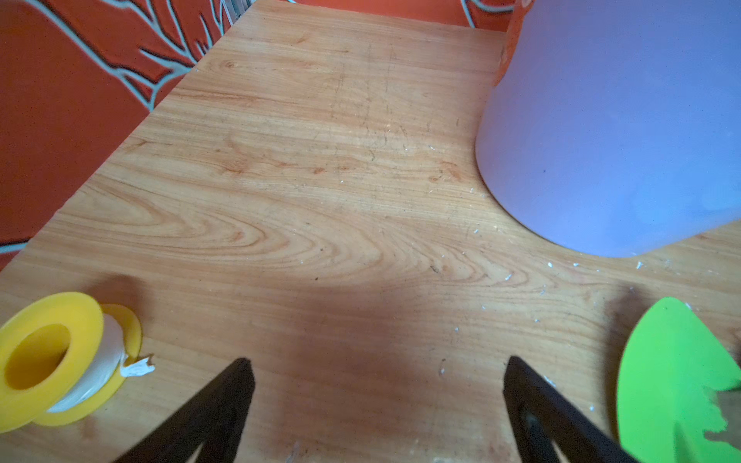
Before grasping the bright green hand trowel, does the gripper need to go left? Answer yes or no. -> no
How far ahead of the fingertips, in the direction they point, is the bright green hand trowel? -> about 32mm
